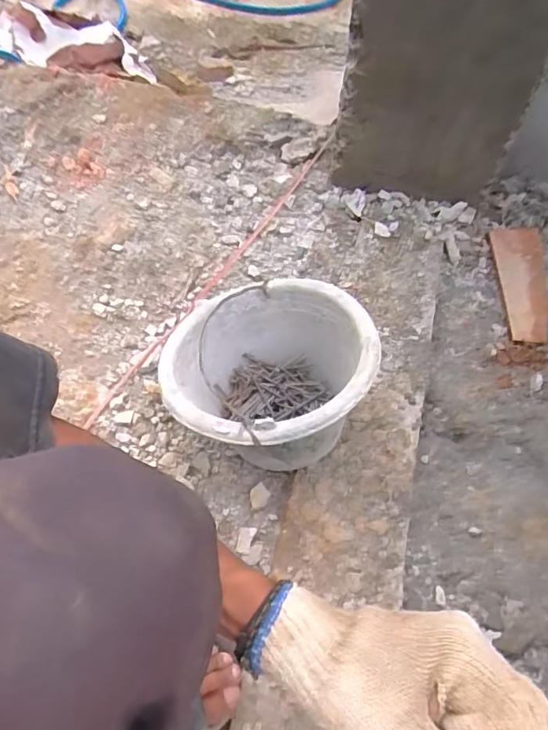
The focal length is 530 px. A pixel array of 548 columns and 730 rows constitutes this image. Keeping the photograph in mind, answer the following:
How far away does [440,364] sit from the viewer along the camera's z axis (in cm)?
81.8

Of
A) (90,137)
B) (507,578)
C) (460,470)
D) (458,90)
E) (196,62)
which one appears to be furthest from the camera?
(196,62)

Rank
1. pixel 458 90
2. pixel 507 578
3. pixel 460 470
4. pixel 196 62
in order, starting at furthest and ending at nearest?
pixel 196 62 → pixel 458 90 → pixel 460 470 → pixel 507 578

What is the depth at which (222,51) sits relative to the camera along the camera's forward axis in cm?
152.6

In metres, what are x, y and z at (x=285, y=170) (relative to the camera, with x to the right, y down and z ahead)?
(0.024, -0.386, 1.055)

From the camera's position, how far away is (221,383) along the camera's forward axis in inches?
29.64

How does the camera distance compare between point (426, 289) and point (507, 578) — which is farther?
point (426, 289)

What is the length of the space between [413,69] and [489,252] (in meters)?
0.340

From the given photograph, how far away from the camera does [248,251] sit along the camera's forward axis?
0.969m

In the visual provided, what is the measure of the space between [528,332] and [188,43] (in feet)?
4.249

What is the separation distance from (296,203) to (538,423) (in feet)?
1.912

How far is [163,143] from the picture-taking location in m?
1.103

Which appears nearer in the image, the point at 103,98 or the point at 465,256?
the point at 465,256

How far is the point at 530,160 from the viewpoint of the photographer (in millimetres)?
972

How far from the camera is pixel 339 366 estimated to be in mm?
733

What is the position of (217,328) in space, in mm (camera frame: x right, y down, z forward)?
(-77, -49, 716)

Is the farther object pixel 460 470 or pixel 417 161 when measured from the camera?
pixel 417 161

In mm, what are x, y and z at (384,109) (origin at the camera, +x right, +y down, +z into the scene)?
(182, -418, 870)

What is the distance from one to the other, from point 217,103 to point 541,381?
0.876m

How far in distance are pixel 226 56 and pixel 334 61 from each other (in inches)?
12.14

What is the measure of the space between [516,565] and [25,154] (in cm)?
114.1

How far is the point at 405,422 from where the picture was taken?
742 millimetres

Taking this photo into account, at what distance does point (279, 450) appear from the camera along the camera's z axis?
0.630 metres
